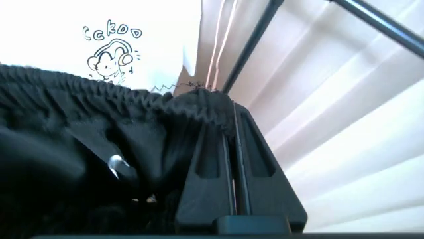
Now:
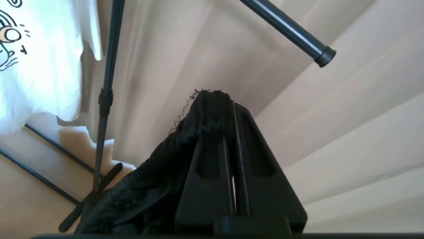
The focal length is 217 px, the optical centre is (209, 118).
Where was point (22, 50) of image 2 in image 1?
[130, 70]
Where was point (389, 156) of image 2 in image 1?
out of view
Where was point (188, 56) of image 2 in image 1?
[277, 70]
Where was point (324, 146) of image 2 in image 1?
[423, 156]
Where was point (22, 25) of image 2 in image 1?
[136, 51]
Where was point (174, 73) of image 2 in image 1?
[259, 85]
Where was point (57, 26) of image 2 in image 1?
[164, 50]
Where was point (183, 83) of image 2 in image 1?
[267, 94]
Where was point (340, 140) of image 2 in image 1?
out of view
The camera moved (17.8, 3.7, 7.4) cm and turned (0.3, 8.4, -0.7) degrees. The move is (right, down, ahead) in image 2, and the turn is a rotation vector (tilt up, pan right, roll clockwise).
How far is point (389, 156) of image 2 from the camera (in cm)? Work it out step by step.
Match in image 1: out of view, so can't triangulate
Depth by eye ≈ 52.5 cm
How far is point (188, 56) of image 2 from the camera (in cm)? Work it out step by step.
Match in image 1: (277, 70)
Lens distortion: small
Corrected for the turn = (277, 70) rotated by (-0.3, -8.4, 0.7) degrees = (244, 73)
Disparity in x = 244 − 188 = 56 px
Pixels from centre = 244 − 209 = 35 px
Depth = (focal length × move right − pixels from centre × move ahead) / disparity = (217 × 17.8 − 35 × 7.4) / 56 = (3862.6 − 259) / 56 = 3603.6 / 56 = 64.3 cm
